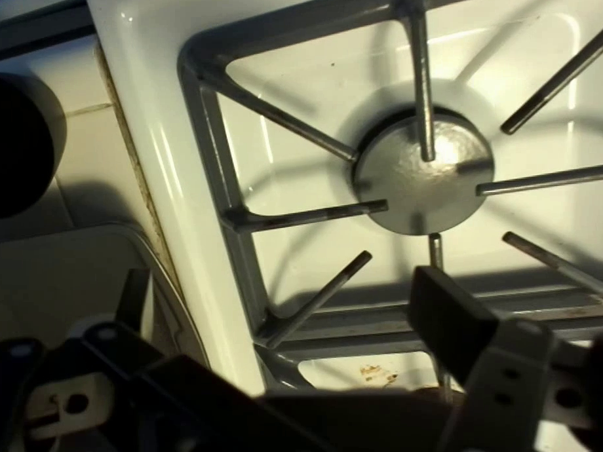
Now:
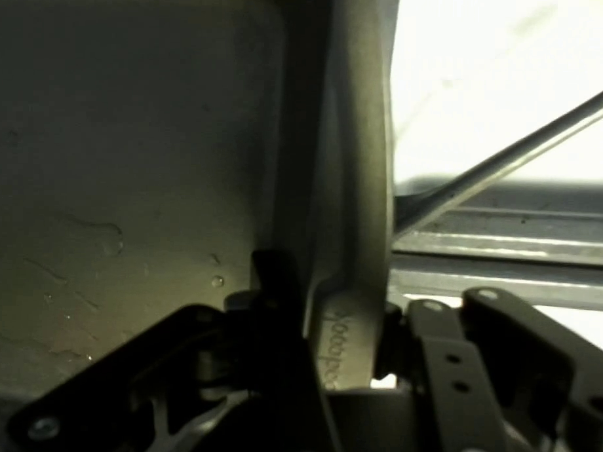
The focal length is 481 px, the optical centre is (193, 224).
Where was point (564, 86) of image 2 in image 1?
[349, 243]
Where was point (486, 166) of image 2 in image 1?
[306, 306]
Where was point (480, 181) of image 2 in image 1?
[305, 313]
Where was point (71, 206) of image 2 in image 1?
hidden
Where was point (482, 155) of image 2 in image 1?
[323, 279]
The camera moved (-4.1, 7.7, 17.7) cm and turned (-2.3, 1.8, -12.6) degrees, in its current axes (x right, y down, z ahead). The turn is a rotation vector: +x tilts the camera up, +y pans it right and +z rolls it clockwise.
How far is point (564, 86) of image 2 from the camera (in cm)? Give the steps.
Match in image 1: (349, 243)
Lens distortion: small
Without the rotation = (349, 243) rotated by (2.3, -1.8, 12.6) degrees = (327, 255)
Shift in x = 327 - 564 = -237 px
Pixels from centre = 327 - 193 = 134 px
Depth = (focal length * move right - pixels from centre * move ahead) / shift = (481 * (-4.1) - 134 * 17.7) / (-237) = (-1972.1 - 2371.8) / (-237) = -4343.9 / (-237) = 18.3 cm
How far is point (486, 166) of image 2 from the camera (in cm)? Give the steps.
Match in image 1: (306, 306)
Lens distortion: small
Without the rotation = (306, 306) rotated by (2.3, -1.8, 12.6) degrees = (271, 307)
Shift in x = 271 - 486 = -215 px
Pixels from centre = 271 - 193 = 78 px
Depth = (focal length * move right - pixels from centre * move ahead) / shift = (481 * (-4.1) - 78 * 17.7) / (-215) = (-1972.1 - 1380.6) / (-215) = -3352.7 / (-215) = 15.6 cm
